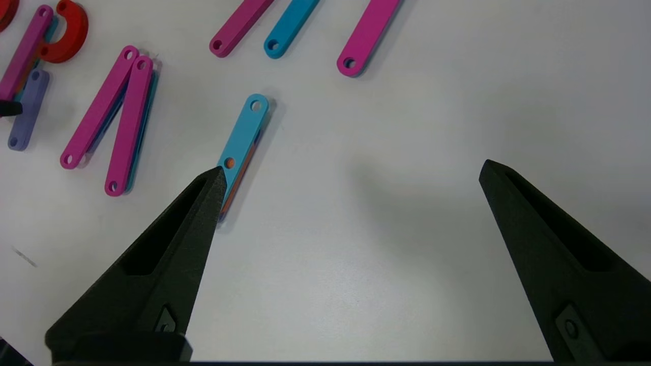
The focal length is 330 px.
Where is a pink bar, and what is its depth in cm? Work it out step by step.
Pixel: (358, 60)
Edges: (355, 28), (379, 41)
Span in the image = √((379 - 355)² + (41 - 28)²) = 27 px
Real span ≈ 2.1 cm
Depth = focal length · real span / span in the image = 330 · 2.1 / 27 = 25.7 cm
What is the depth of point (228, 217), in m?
0.268
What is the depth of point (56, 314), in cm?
29.8
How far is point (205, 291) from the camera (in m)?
0.264
